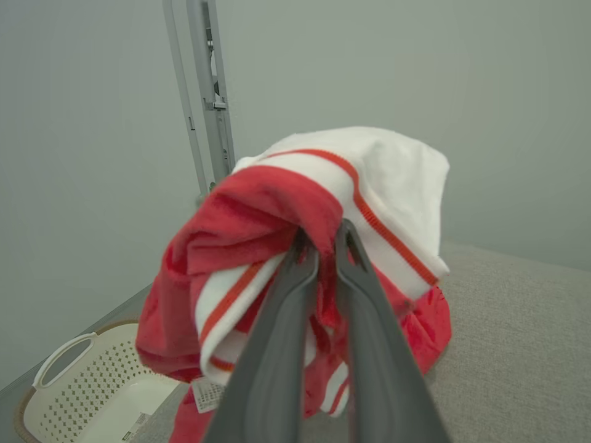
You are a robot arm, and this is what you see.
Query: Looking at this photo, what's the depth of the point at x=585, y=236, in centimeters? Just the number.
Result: 55.3
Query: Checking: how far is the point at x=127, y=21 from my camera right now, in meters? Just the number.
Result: 0.596
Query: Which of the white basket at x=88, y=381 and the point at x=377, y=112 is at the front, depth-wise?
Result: white basket at x=88, y=381
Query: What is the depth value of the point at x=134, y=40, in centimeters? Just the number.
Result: 61.7
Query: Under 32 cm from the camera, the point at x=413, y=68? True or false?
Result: false
